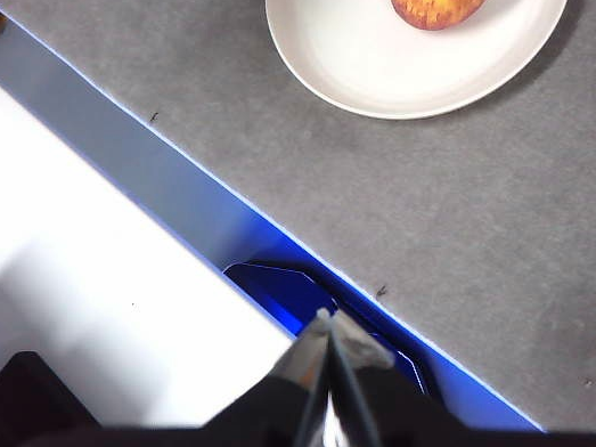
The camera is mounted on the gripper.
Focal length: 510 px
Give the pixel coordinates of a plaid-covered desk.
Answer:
I don't see any plaid-covered desk in this image.
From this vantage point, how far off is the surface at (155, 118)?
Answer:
~398 mm
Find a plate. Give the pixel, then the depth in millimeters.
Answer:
(357, 49), 361 mm
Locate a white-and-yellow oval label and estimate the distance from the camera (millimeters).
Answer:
I don't see the white-and-yellow oval label anywhere in the frame.
